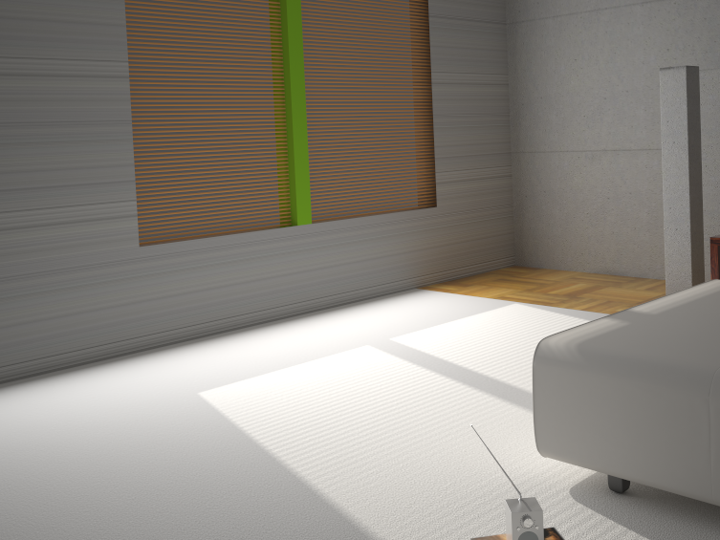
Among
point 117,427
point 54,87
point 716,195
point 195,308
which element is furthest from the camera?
point 716,195

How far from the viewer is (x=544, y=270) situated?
7.73 meters

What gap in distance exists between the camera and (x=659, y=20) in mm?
6630

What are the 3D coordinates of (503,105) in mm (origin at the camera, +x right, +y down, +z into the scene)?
(1353, -1546, 7812)

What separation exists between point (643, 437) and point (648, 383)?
185 millimetres

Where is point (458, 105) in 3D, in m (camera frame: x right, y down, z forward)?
(0.87, -1.46, 7.38)

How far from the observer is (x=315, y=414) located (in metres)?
4.10

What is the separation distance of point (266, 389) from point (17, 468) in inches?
50.9

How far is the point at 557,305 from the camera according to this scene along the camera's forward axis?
20.4ft

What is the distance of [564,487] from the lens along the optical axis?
3.12 m

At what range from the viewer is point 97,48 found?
5111 millimetres

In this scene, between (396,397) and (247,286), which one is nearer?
(396,397)

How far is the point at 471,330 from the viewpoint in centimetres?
559

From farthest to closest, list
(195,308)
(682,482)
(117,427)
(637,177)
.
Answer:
(637,177), (195,308), (117,427), (682,482)

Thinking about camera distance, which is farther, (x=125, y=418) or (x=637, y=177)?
(x=637, y=177)

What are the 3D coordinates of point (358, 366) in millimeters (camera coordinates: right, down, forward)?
(-8, 541, 4880)

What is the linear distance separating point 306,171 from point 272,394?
228cm

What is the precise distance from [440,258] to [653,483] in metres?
4.62

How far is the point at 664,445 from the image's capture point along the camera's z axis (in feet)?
9.10

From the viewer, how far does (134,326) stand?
5.47 meters

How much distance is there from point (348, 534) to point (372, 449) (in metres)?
0.75

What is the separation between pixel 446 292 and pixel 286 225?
149 cm
